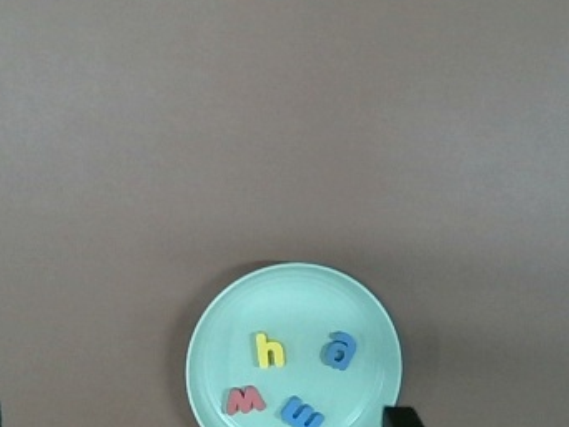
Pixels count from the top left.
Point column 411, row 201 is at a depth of 0.630m.
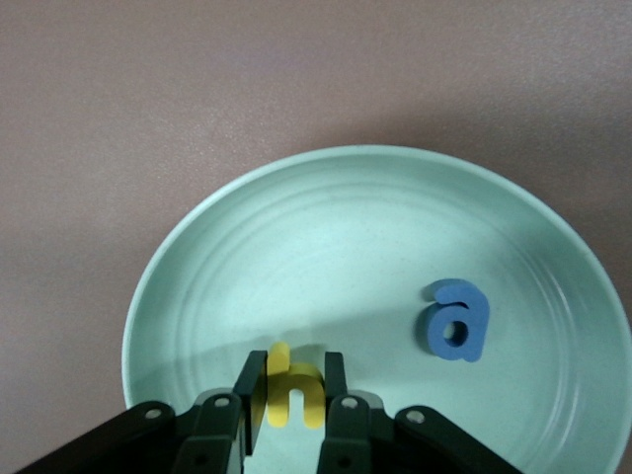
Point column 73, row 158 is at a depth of 0.168m.
